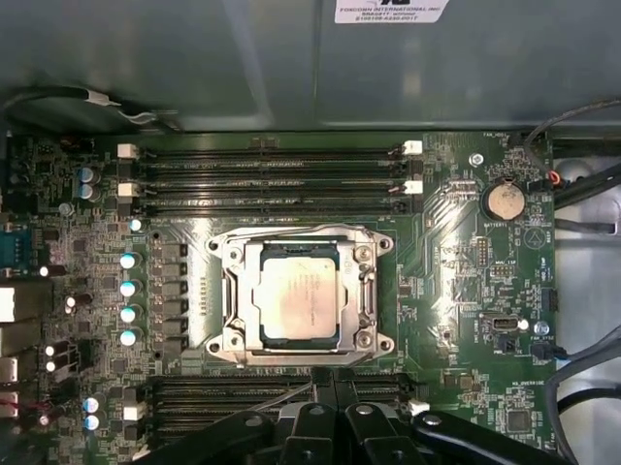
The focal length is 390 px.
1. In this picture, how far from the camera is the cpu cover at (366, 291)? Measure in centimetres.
20.6 cm
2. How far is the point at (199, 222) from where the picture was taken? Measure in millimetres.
212 mm
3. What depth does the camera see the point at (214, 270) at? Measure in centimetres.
21.2 cm
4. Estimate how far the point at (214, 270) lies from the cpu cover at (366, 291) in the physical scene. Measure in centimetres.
8.3 cm
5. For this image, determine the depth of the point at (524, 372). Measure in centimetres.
21.3 cm
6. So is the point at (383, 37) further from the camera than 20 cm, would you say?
no
